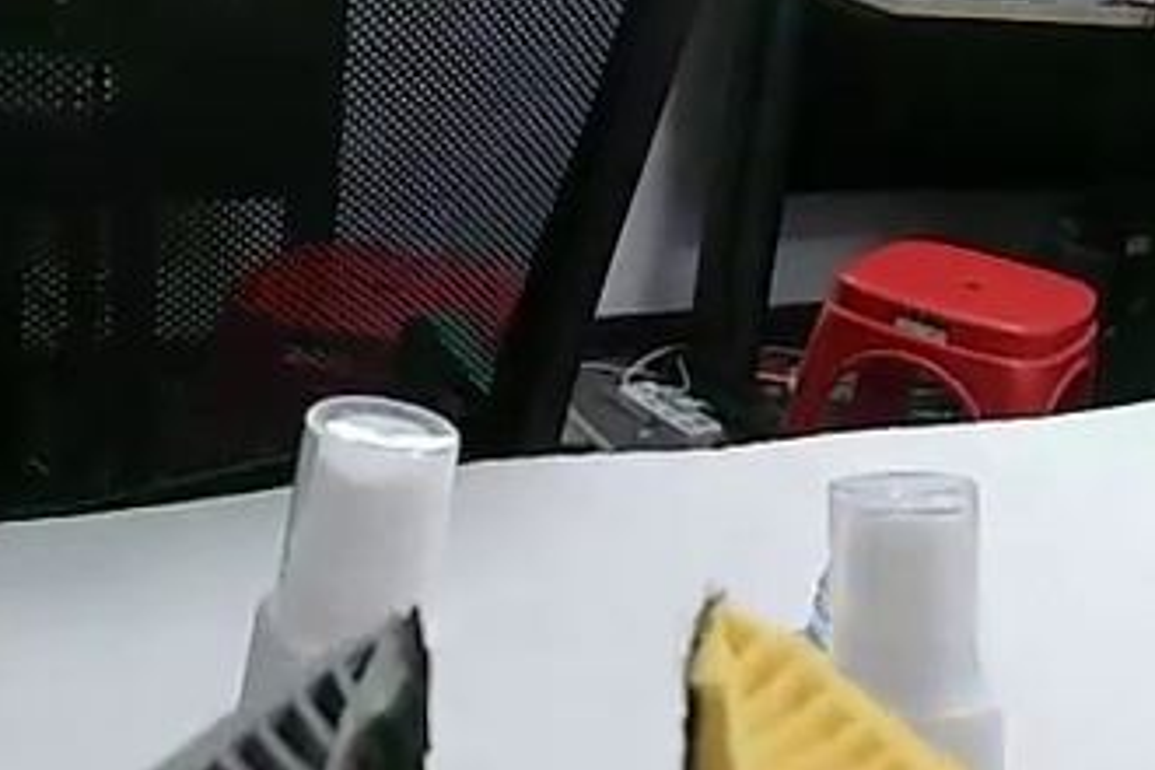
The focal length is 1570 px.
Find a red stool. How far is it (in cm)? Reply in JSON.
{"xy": [992, 327], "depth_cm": 186.9}
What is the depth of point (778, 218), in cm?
243.1
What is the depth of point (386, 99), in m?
0.584
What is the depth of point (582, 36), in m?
0.602
